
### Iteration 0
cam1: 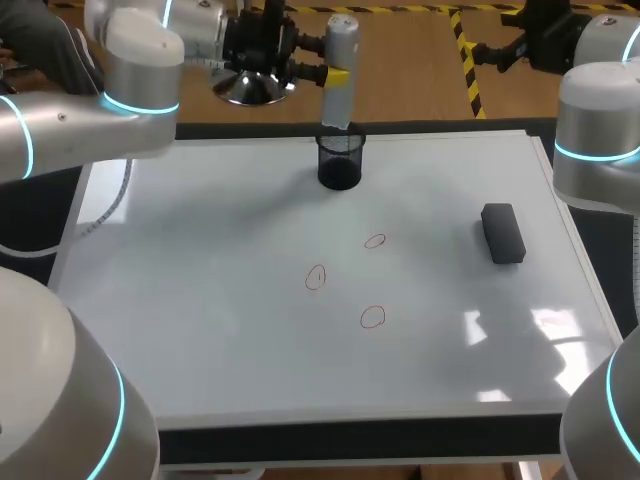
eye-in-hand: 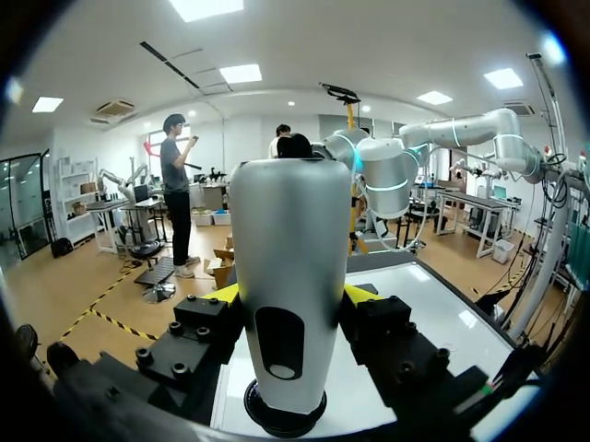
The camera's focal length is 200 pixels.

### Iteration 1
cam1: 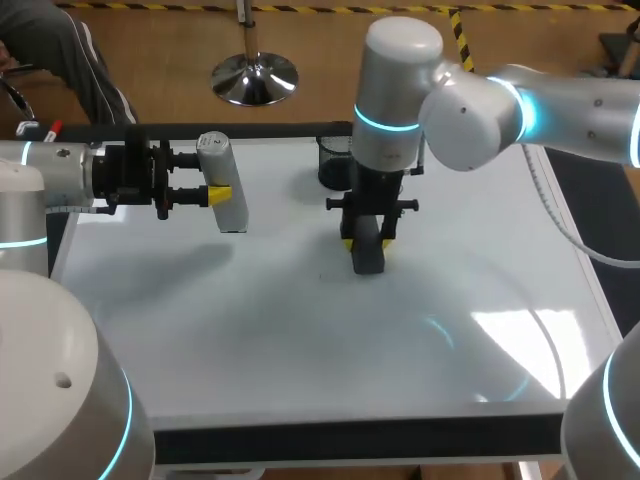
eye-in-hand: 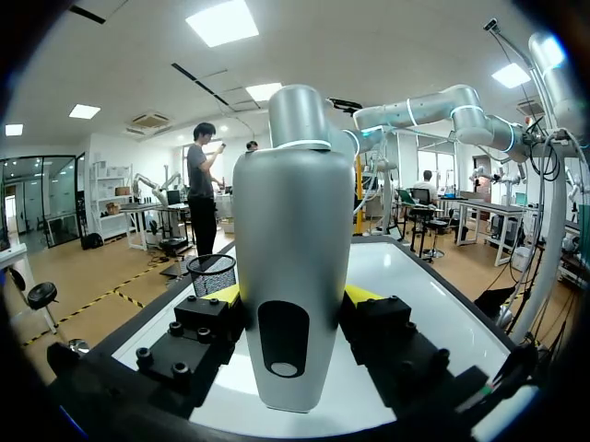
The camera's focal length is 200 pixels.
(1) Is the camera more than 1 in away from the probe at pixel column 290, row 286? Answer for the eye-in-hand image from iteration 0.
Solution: Yes.
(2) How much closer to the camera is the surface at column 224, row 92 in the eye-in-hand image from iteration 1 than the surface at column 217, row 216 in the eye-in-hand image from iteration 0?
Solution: 35 in.
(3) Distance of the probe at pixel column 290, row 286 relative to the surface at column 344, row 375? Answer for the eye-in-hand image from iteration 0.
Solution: 12 in.
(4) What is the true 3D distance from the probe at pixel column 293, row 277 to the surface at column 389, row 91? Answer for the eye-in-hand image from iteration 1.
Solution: 150 in.
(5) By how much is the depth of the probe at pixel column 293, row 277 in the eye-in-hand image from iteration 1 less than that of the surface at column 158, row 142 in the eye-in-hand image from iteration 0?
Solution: 170 in.
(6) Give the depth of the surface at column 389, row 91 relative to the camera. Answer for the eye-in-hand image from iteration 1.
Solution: 105 in.
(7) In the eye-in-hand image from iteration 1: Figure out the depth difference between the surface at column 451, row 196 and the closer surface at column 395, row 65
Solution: 52 in.
